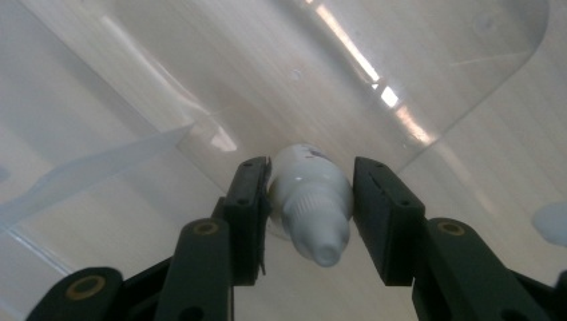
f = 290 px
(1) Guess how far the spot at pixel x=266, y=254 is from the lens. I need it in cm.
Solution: 17.0
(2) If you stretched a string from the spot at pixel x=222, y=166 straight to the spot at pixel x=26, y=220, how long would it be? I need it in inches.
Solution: 4.6
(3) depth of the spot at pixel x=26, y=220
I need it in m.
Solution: 0.164
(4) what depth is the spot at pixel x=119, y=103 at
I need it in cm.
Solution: 14.7
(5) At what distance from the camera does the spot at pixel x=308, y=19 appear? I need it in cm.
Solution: 13.7
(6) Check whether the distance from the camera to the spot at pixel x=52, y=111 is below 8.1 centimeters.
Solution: no
